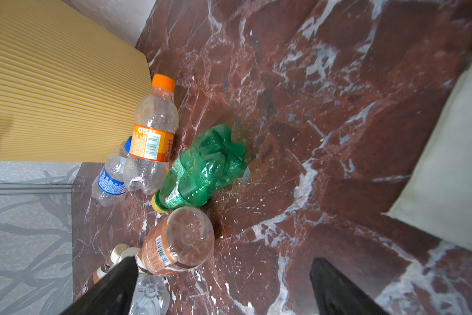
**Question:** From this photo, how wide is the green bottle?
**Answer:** about 2.3 inches

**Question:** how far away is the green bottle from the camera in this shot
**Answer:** about 6.5 inches

